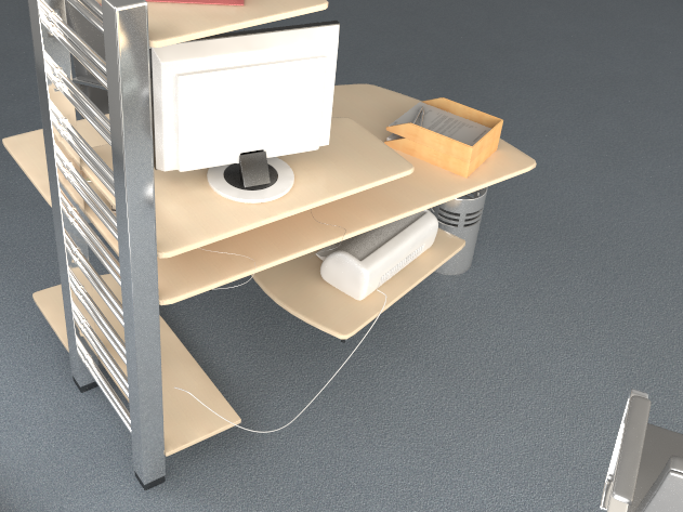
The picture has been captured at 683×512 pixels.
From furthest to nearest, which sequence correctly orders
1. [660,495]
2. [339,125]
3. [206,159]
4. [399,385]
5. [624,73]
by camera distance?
[624,73] > [399,385] > [339,125] > [206,159] > [660,495]

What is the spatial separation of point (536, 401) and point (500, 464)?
33cm

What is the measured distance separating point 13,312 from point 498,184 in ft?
7.21

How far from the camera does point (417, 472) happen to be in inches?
121

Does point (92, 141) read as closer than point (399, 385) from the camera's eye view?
Yes

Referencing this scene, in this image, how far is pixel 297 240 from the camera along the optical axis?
2749mm

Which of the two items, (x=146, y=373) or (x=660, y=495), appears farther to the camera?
(x=146, y=373)

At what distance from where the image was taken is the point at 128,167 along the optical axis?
2.18 meters

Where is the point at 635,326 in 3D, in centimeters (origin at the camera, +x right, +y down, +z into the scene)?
(112, 27, 371)

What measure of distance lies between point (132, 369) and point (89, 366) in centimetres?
57

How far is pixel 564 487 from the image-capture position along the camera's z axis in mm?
3072

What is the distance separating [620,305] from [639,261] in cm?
33

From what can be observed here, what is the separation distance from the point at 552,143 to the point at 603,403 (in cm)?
173

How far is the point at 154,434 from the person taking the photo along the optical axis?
2.78 meters

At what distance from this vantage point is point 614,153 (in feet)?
15.5

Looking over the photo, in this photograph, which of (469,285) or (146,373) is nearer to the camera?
(146,373)

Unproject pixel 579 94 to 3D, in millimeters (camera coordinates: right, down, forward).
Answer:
(1268, -861, 5164)

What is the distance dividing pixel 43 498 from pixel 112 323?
656 mm

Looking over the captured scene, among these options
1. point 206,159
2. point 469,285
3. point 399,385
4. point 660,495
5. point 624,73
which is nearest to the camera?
point 660,495

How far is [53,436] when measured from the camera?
120 inches

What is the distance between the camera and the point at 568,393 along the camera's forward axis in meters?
3.40

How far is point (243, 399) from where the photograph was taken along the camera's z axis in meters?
3.23

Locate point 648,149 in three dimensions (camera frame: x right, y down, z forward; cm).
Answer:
(150, -52, 476)
